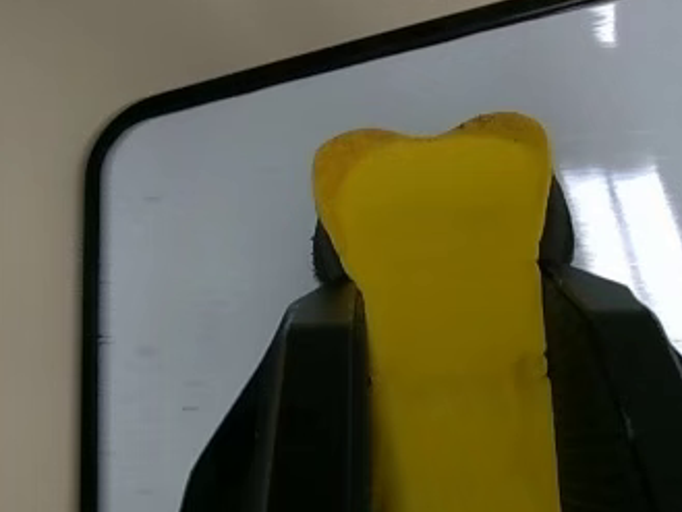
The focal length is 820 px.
- Which of the yellow eraser seen at (455,419) and the point at (670,46) is at the greater distance from the camera?
- The point at (670,46).
- The point at (496,77) — depth (cm)? Round it. Spell it out.
- Thirteen centimetres.
- I need to know: is the point at (311,88) over 32 centimetres from the camera? Reply YES or NO.
- NO.
